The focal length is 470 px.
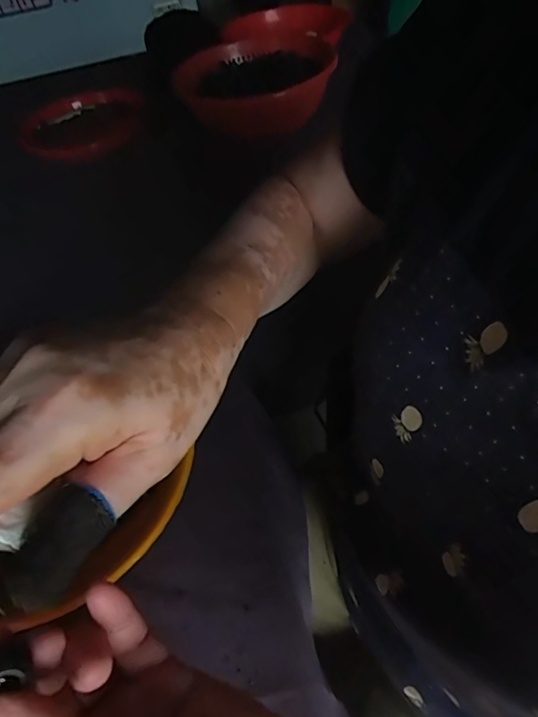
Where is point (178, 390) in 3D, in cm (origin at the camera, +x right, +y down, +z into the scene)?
(-3.4, 1.2, 17.6)

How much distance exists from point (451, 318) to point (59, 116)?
0.901m

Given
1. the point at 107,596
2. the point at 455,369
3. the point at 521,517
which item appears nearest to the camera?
the point at 107,596

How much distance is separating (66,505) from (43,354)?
0.051 meters

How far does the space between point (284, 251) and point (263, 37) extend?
734 mm

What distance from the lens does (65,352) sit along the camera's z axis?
0.161m

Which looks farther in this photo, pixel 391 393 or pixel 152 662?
pixel 391 393

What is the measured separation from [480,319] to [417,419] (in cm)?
6.8

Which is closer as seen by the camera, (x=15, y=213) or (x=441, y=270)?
(x=441, y=270)

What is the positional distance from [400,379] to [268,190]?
166 mm

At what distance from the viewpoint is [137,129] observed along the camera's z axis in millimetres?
849

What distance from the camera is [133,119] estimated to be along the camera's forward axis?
84.5 cm

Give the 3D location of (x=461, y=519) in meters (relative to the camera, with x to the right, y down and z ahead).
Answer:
(0.095, 0.079, 0.231)

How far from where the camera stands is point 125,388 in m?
0.160

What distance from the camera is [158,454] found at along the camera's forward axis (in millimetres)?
171

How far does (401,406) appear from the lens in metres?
0.256

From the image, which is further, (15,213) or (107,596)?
(15,213)

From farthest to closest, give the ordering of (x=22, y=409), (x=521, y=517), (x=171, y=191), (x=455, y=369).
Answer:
(x=171, y=191), (x=455, y=369), (x=521, y=517), (x=22, y=409)

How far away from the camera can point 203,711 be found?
165 mm

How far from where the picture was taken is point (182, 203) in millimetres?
821

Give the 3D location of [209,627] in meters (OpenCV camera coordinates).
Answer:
(-0.041, 0.184, 0.322)

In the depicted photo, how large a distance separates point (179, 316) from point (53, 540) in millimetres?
99

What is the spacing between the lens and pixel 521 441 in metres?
0.197
